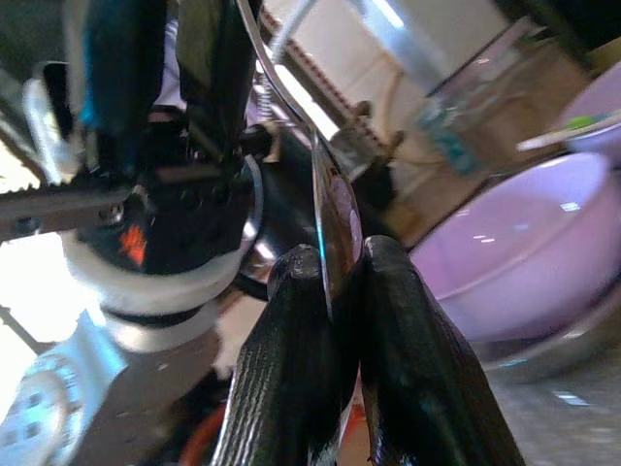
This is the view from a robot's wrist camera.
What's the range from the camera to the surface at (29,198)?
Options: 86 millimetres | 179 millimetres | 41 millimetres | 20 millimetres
86 millimetres
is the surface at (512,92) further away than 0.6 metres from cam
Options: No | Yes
No
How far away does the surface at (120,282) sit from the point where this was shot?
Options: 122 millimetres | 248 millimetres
122 millimetres
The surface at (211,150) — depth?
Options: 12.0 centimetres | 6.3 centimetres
12.0 centimetres
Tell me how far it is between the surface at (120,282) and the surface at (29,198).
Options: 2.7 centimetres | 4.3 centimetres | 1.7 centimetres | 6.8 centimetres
4.3 centimetres
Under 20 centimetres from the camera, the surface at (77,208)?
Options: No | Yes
Yes
